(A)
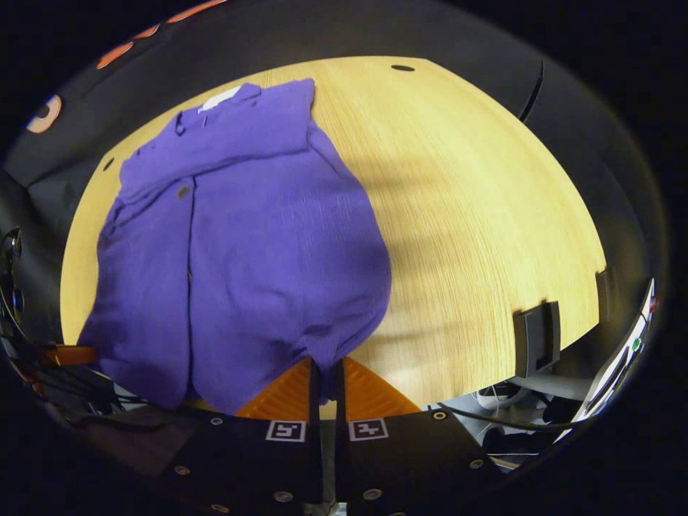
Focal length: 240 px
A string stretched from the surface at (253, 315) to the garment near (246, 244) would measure 7.5 cm.
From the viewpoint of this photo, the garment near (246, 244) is 20.0 cm away.
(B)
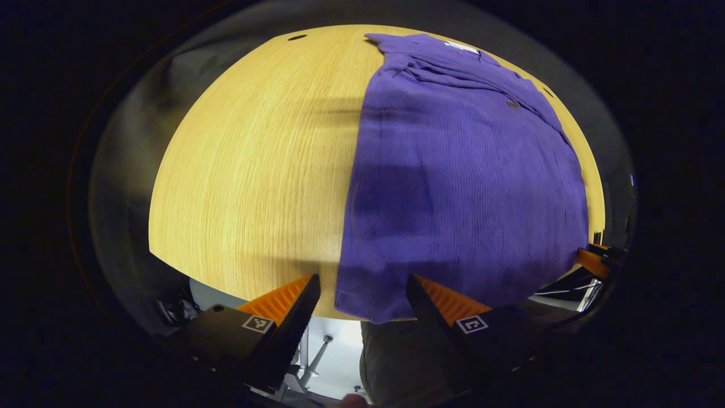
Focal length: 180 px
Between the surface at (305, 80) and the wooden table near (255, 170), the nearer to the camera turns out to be the wooden table near (255, 170).
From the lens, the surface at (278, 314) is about 8.0 cm away.
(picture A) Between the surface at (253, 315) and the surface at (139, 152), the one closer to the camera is the surface at (253, 315).
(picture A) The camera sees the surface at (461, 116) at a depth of 25.0 cm.
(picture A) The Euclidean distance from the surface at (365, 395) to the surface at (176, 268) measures 21.8 cm.
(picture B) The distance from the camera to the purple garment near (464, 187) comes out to 14.4 cm.
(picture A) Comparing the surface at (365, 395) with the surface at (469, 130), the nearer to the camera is the surface at (365, 395).
